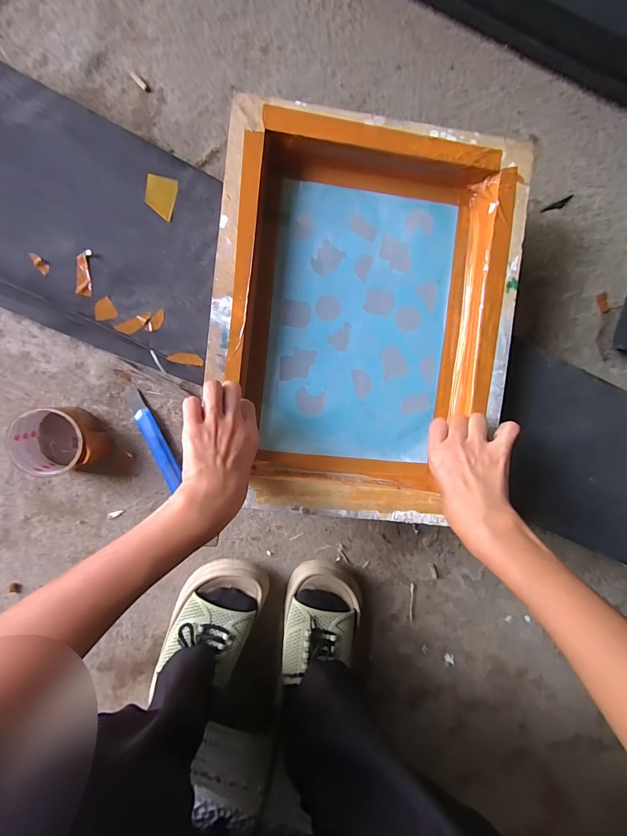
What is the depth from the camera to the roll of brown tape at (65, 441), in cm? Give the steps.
Opposite edges: (5, 443), (112, 443)
True size parallel to the image plane: about 13.2 cm
Size in pixels = 112 - 5 = 107 px
Focal length: about 350 px
Distance = focal length * true size / size in pixels = 350 * 13.2 / 107 = 43.2 cm
